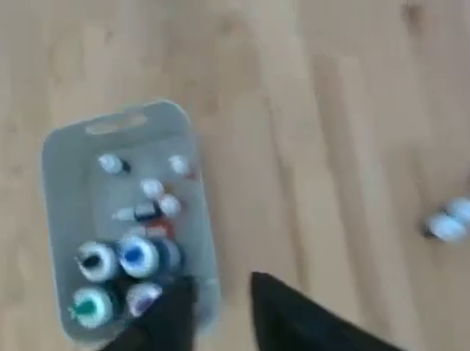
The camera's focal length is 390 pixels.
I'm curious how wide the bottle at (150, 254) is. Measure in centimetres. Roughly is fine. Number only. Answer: 3
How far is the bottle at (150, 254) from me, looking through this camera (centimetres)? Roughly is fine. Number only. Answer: 29
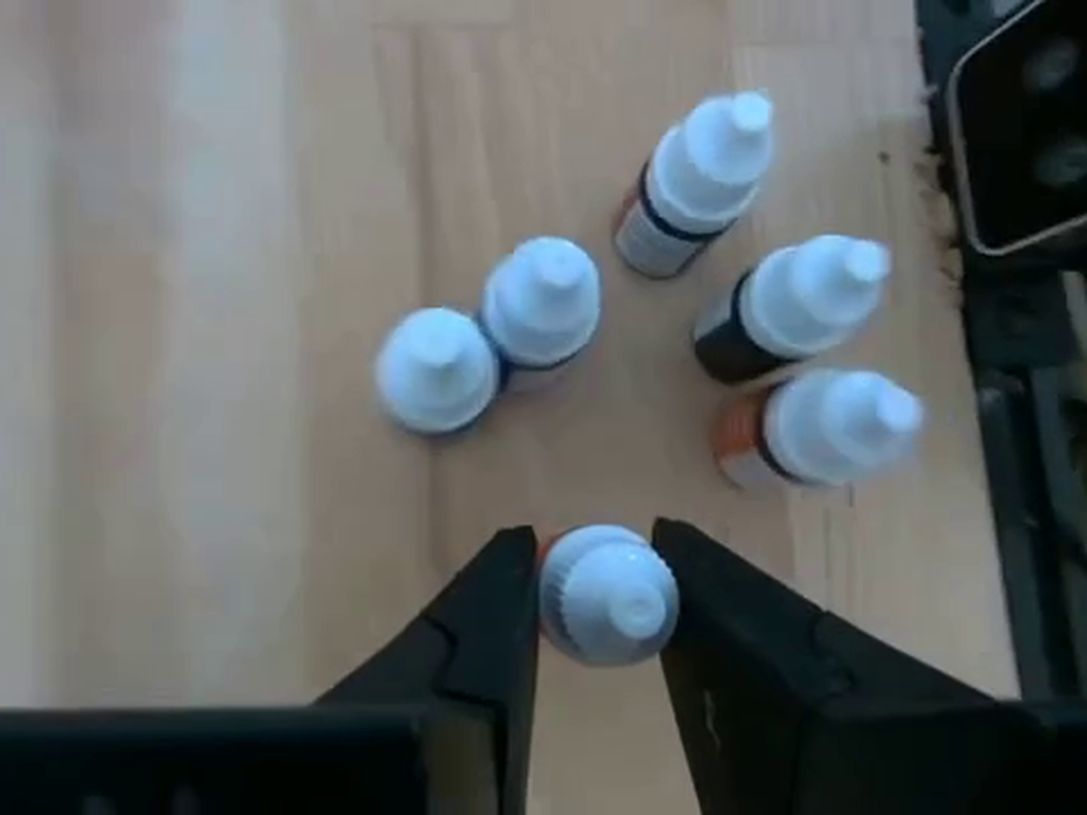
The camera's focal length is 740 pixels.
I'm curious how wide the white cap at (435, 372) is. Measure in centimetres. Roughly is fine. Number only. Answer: 2
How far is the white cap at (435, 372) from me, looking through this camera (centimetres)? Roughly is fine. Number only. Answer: 10
